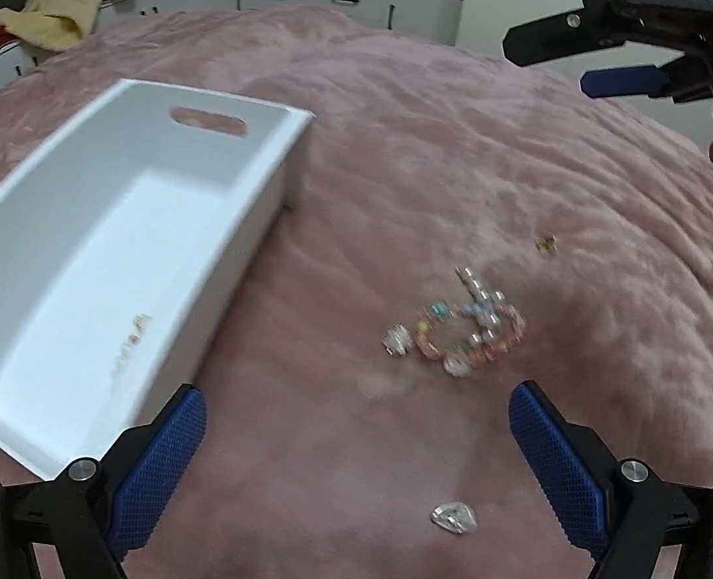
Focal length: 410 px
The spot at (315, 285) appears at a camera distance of 0.30 m.
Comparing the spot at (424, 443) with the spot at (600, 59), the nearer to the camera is the spot at (424, 443).
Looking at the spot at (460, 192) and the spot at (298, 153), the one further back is the spot at (460, 192).
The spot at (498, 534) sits 0.20 m from the camera.
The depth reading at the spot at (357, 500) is 0.21 m.
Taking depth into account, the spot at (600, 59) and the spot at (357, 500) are 1.47 m apart.
